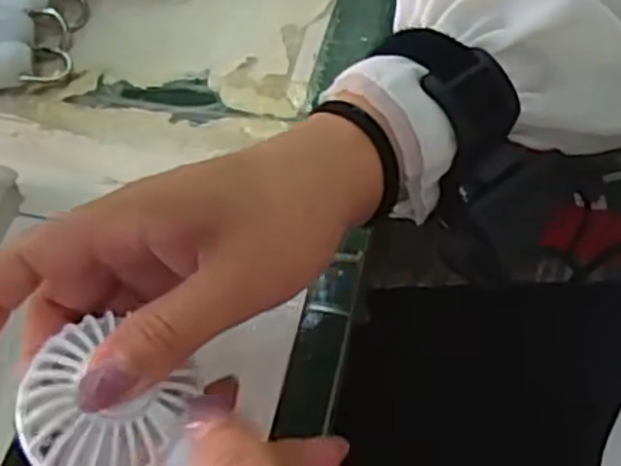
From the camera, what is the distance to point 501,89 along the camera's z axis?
30.8 cm

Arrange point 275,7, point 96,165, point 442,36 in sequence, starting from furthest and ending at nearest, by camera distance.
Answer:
point 275,7
point 96,165
point 442,36

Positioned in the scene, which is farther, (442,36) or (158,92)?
(158,92)

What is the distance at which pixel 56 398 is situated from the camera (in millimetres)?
257

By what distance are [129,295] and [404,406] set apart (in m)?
0.14

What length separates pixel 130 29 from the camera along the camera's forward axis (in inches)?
18.40

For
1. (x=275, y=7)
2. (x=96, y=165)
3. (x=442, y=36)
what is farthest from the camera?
(x=275, y=7)

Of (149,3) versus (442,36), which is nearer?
(442,36)

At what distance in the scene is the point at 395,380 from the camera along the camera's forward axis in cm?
37.1

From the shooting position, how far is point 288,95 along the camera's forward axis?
1.418ft

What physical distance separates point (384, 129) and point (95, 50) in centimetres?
23.8

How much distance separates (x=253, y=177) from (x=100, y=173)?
0.17m

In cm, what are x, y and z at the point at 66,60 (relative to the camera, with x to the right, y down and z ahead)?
(-13.7, -9.8, 45.2)

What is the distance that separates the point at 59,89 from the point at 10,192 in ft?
0.35

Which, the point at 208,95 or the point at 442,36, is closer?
the point at 442,36

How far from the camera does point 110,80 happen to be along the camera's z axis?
448mm

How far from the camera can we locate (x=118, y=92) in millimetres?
444

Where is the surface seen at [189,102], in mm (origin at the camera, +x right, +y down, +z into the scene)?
(-66, -72, 435)

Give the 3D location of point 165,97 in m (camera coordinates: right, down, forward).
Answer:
(-0.080, -0.075, 0.439)

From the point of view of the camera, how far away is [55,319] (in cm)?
29.1

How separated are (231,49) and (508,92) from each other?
0.20 m

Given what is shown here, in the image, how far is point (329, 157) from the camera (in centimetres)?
27.5
